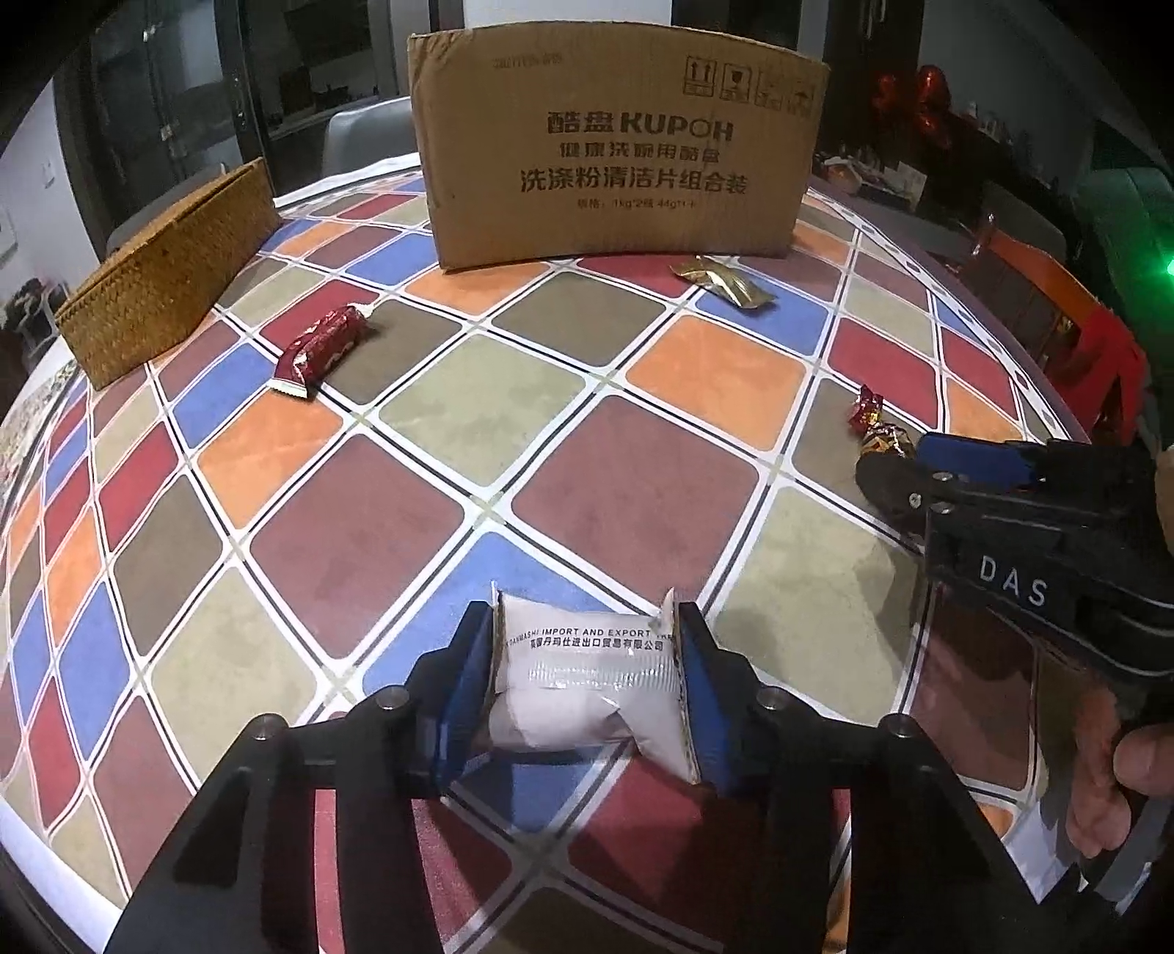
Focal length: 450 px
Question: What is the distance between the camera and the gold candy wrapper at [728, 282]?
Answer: 0.220 metres.

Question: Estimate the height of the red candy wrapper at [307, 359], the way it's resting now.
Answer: 0.019 metres.

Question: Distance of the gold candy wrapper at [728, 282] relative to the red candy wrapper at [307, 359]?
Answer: 0.221 metres.

